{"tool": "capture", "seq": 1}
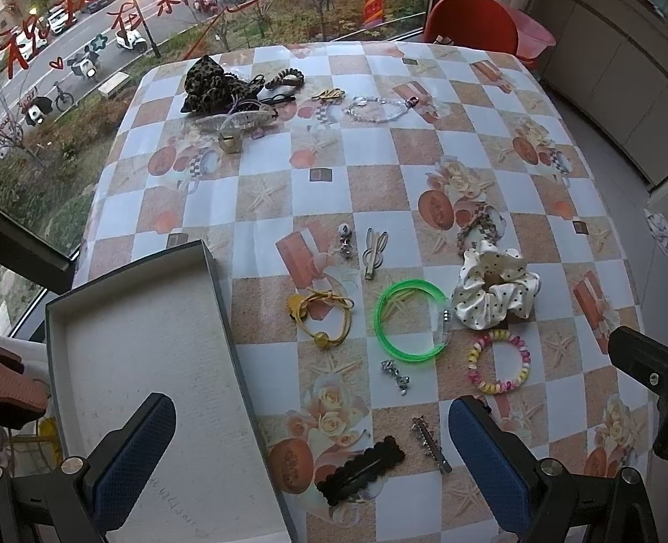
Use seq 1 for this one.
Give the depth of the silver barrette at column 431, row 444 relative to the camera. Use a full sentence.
The silver barrette at column 431, row 444 has a depth from the camera of 0.255 m.
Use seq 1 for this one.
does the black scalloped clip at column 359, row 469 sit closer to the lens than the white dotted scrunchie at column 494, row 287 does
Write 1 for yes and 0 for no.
1
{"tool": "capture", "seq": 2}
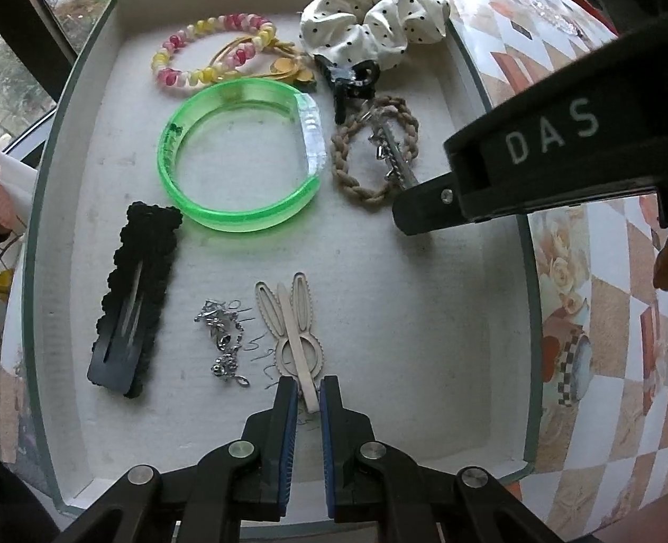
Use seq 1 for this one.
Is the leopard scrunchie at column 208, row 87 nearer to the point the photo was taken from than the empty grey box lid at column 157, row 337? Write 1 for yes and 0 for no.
0
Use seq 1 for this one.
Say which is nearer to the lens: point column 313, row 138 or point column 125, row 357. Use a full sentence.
Between point column 313, row 138 and point column 125, row 357, the one closer to the camera is point column 125, row 357.
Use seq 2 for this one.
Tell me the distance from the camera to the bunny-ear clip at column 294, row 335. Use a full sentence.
The z-distance from the camera to the bunny-ear clip at column 294, row 335 is 0.128 m.
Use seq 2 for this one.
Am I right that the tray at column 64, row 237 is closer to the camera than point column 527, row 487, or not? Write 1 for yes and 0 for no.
1
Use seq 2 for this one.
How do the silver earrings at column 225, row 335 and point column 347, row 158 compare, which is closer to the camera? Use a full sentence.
Of point column 347, row 158 and the silver earrings at column 225, row 335, the one nearer the lens is the silver earrings at column 225, row 335.
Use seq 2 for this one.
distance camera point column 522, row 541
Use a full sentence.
The depth of point column 522, row 541 is 0.042 m.
